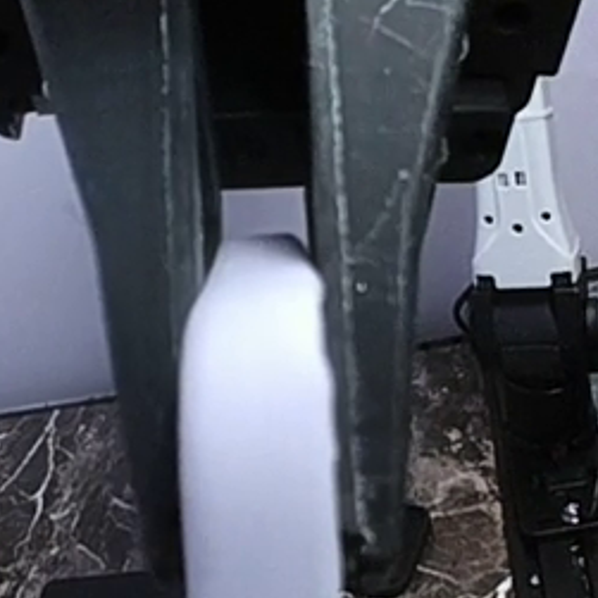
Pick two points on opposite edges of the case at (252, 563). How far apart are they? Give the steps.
Real size ≈ 1.2 cm
Endpoints: (185, 566), (340, 560)
Size in pixels = √((340 − 185)² + (566 − 560)²) = 155 px
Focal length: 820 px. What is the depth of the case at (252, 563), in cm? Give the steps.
Distance from the camera = focal length × real size ÷ size in pixels = 820 × 1.2 ÷ 155 = 6.3 cm
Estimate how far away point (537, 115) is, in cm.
43.4
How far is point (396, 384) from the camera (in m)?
0.07
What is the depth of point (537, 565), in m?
0.48
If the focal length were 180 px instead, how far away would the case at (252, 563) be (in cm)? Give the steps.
Distance from the camera = focal length × real size ÷ size in pixels = 180 × 1.2 ÷ 155 = 1.4 cm
